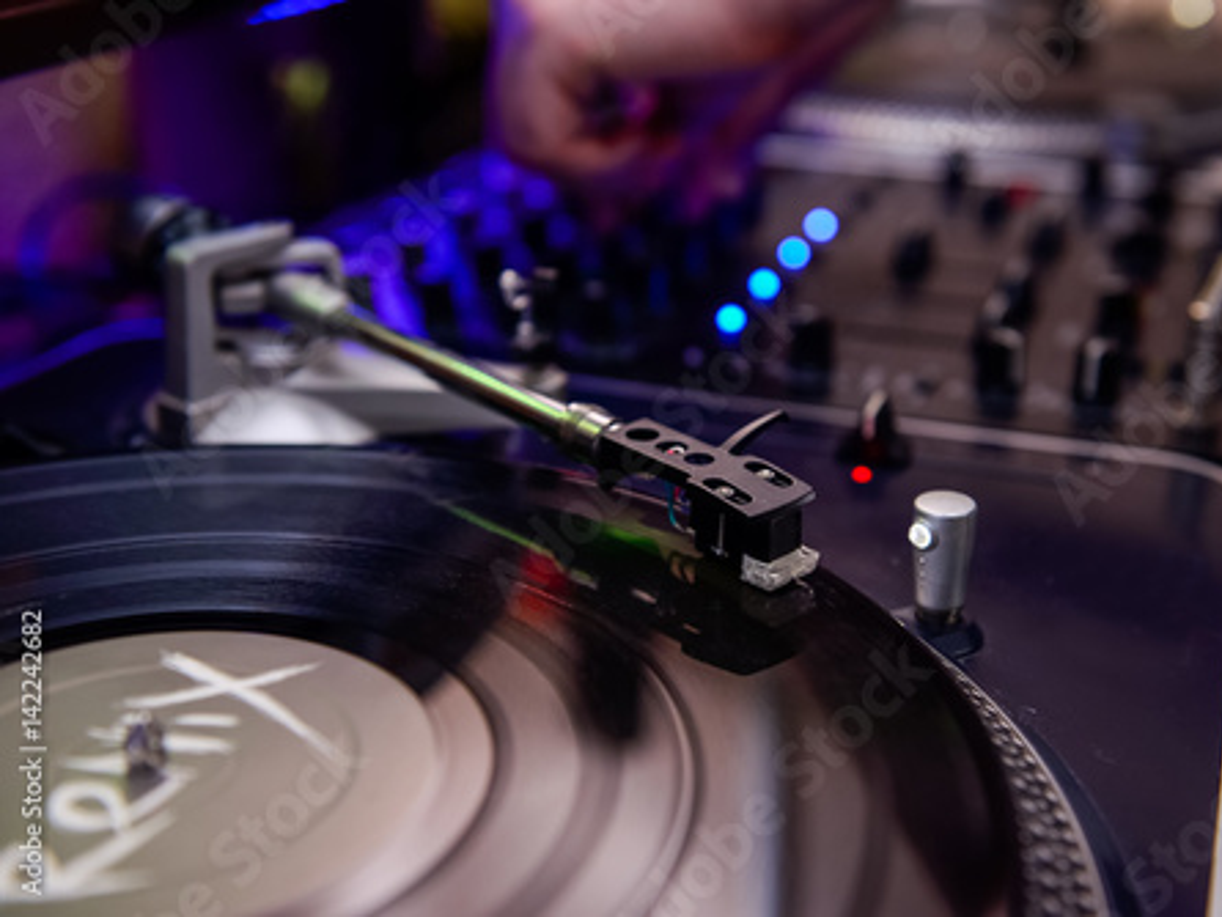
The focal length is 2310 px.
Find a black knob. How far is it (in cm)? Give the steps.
Pixel: (811, 350)
Edges: (808, 391), (811, 308)
Size in the image = √((811 - 808)² + (391 - 308)²) = 83 px
Physical size ≈ 2.1 cm
Depth = focal length × physical size / size in the image = 2310 × 2.1 / 83 = 58.4 cm
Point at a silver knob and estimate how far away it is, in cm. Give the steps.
Pixel: (943, 553)
Edges: (937, 619), (946, 492)
Size in the image = √((946 - 937)² + (619 - 492)²) = 127 px
Physical size ≈ 2.5 cm
Depth = focal length × physical size / size in the image = 2310 × 2.5 / 127 = 45.5 cm
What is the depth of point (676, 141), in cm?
73.9
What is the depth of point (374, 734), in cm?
40.2
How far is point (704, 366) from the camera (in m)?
0.596
